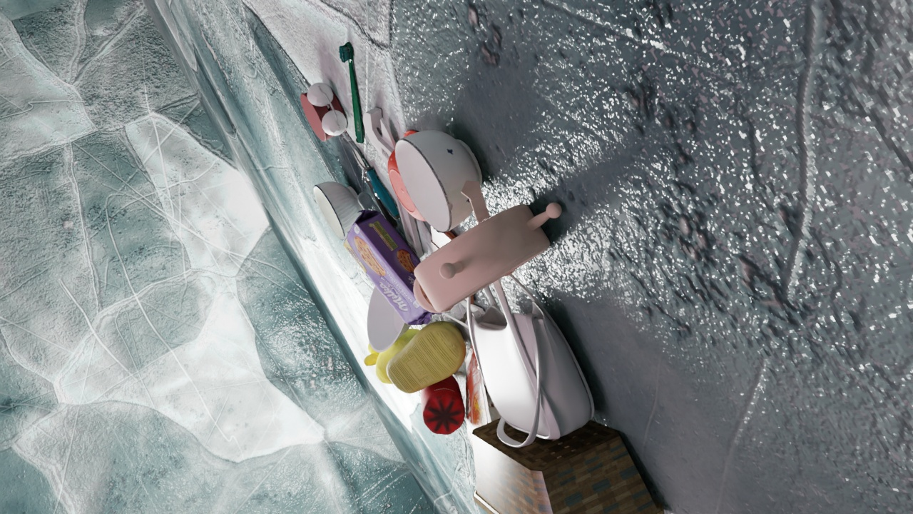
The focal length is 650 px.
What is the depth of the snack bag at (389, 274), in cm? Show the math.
Edges: (356, 219), (430, 317)
Actual size parallel to the image plane ≈ 20.1 cm
Size in pixels = √((430 − 356)² + (317 − 219)²) = 123 px
Distance = focal length × actual size ÷ size in pixels = 650 × 20.1 ÷ 123 = 106.2 cm
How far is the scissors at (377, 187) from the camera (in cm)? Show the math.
Edges: (350, 143), (398, 219)
Actual size parallel to the image plane ≈ 14.7 cm
Size in pixels = √((398 − 350)² + (219 − 143)²) = 90 px
Distance = focal length × actual size ÷ size in pixels = 650 × 14.7 ÷ 90 = 106.2 cm
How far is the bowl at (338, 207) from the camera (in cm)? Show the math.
Edges: (316, 184), (344, 240)
Actual size parallel to the image plane ≈ 12.1 cm
Size in pixels = √((344 − 316)² + (240 − 184)²) = 63 px
Distance = focal length × actual size ÷ size in pixels = 650 × 12.1 ÷ 63 = 124.8 cm
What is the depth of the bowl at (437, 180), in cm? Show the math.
Edges: (417, 131), (458, 225)
Actual size parallel to the image plane ≈ 11.3 cm
Size in pixels = √((458 − 417)² + (225 − 131)²) = 103 px
Distance = focal length × actual size ÷ size in pixels = 650 × 11.3 ÷ 103 = 71.3 cm
